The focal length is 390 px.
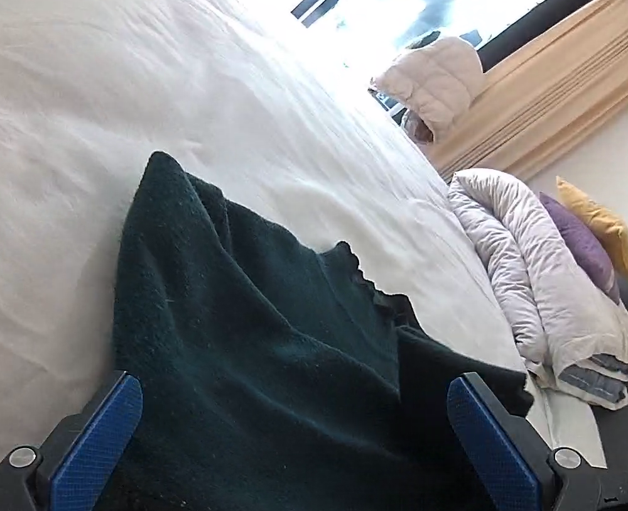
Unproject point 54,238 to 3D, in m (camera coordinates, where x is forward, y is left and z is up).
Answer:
(0.160, 0.126, 0.009)

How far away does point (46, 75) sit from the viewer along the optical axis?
0.664 ft

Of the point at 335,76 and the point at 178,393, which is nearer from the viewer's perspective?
the point at 178,393

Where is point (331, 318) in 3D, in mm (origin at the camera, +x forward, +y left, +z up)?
(290, -14, -47)

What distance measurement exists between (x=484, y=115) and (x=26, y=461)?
2504mm

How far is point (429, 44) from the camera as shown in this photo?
5.956 feet

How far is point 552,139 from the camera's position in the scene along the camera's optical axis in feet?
7.19

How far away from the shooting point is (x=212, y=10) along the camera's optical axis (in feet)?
1.83

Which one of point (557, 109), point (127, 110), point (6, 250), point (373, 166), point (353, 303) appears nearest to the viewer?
point (6, 250)

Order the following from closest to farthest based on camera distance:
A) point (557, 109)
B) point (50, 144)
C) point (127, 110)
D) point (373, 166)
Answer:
point (50, 144)
point (127, 110)
point (373, 166)
point (557, 109)

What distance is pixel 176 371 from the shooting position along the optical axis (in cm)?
15.5

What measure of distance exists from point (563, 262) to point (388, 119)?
31.84 inches

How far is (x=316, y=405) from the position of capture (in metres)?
0.21

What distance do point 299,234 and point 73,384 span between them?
0.830 ft

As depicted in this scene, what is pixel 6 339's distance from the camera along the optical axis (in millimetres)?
118

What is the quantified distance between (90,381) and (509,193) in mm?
1391

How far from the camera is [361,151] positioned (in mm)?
739

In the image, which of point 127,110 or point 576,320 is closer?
point 127,110

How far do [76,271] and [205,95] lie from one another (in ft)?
0.89

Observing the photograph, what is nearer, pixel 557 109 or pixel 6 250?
pixel 6 250

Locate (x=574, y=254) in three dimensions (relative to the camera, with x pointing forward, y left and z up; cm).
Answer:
(108.1, -86.2, 1.1)

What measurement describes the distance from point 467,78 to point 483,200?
986mm

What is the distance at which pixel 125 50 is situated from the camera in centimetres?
29.6
